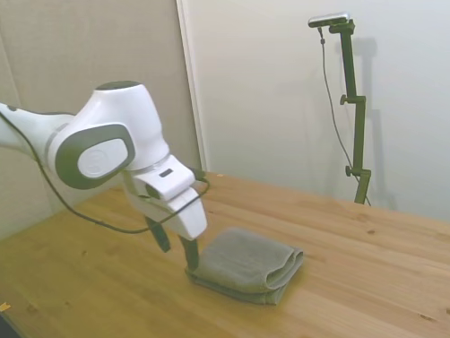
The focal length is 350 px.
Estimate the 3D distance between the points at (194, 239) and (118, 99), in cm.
27.9
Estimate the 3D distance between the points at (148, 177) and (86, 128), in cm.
12.5
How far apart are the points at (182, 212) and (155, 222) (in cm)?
16.0
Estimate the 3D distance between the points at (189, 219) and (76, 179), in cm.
17.9
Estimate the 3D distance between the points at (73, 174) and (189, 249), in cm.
25.3
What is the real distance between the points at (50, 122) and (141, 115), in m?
0.15
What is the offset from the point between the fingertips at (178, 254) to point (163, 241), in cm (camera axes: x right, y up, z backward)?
-3.2, 1.7, -2.2
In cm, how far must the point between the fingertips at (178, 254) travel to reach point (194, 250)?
6.1
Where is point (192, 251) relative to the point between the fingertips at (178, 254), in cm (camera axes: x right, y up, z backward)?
2.9, 2.3, 5.0
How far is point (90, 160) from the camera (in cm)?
47.5
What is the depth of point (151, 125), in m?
0.54
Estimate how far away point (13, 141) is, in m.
0.52
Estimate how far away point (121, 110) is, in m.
0.51
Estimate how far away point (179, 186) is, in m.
0.54
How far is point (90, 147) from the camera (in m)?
0.47
